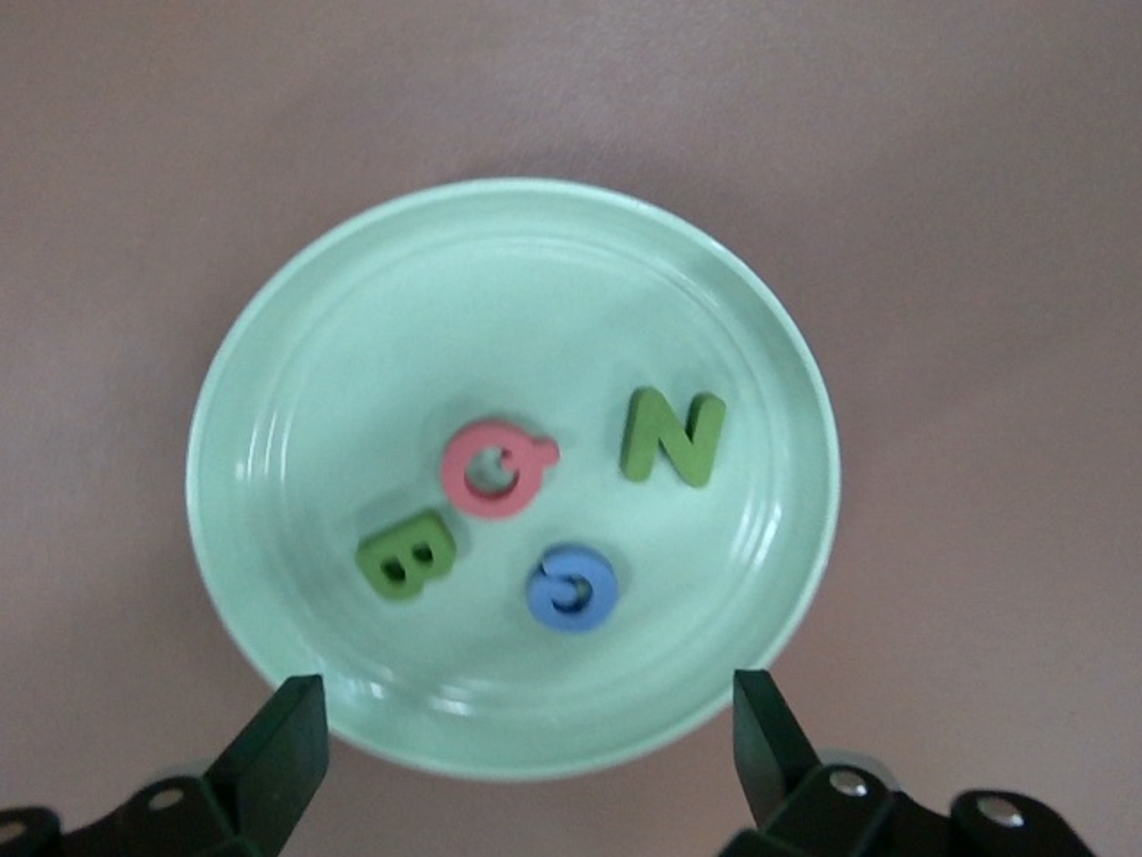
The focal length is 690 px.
Please work out how wide the green plate is. Tell me briefly.
194 mm, roughly.
How long would a straight line from the small green letter at pixel (652, 424) to the green plate at pixel (525, 302) be? Tell me briefly.
About 56 mm, straight-line.
